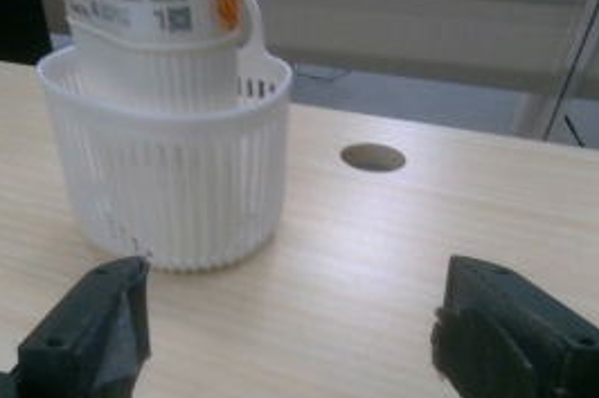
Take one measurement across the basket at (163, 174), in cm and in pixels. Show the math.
Actual size ~ 12.0 cm
Edges: (65, 180), (286, 116)
Size in the image = sqrt((286 - 65)**2 + (180 - 116)**2) = 230 px
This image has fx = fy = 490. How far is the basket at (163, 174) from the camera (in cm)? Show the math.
Distance from the camera = focal length * actual size / size in the image = 490 * 12.0 / 230 = 25.6 cm
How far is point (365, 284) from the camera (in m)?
0.263
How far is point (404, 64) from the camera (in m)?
1.489
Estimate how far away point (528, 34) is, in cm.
133.8
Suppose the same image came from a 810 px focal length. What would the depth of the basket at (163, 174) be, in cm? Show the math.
Distance from the camera = focal length * actual size / size in the image = 810 * 12.0 / 230 = 42.3 cm
